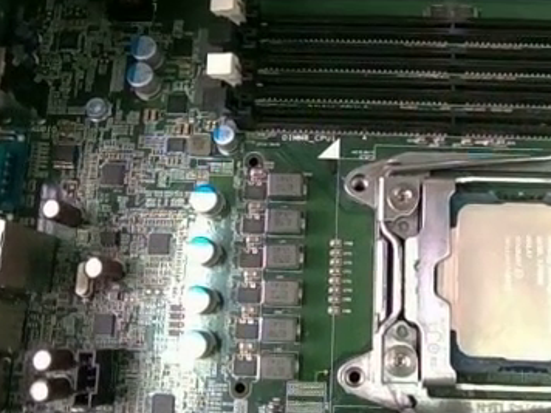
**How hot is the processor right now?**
Can't tell from the photo.

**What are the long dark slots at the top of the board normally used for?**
They hold the computer's memory modules.

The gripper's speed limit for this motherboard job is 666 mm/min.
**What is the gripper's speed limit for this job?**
666 mm/min

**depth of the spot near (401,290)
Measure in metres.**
Around 0.170 m.

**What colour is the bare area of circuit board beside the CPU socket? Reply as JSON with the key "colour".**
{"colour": "green"}

